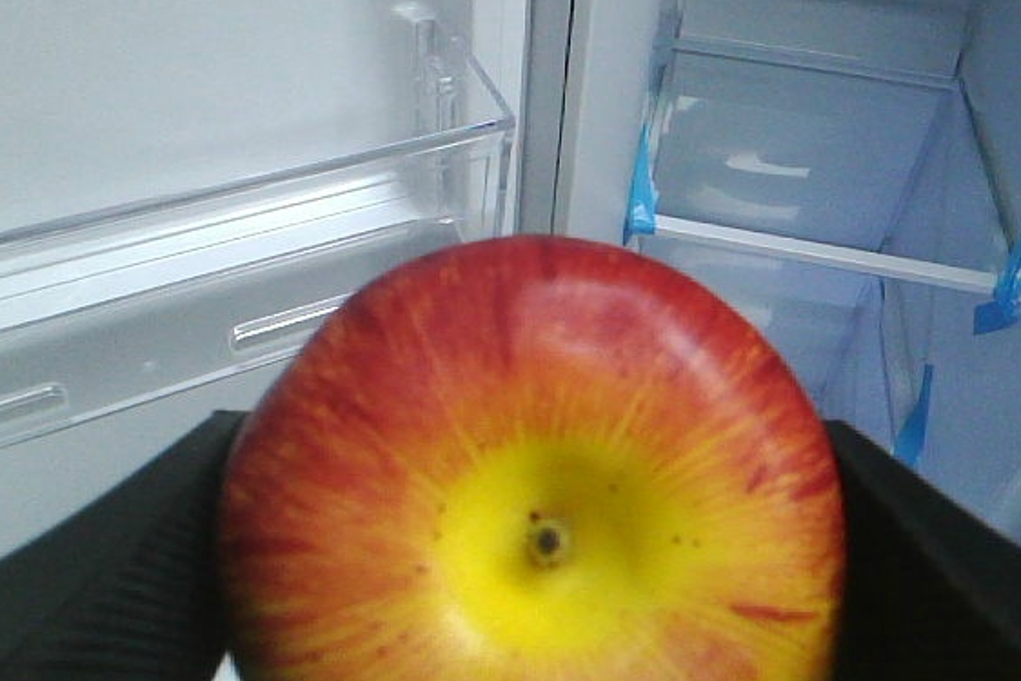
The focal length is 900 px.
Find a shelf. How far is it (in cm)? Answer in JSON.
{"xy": [827, 255], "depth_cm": 74.1}
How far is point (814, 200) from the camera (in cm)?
116.0
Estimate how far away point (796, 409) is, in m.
0.099
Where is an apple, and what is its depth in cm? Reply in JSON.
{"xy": [536, 469], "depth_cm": 9.4}
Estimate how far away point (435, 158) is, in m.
0.394
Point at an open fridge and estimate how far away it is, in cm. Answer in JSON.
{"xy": [827, 122], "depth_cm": 109.4}
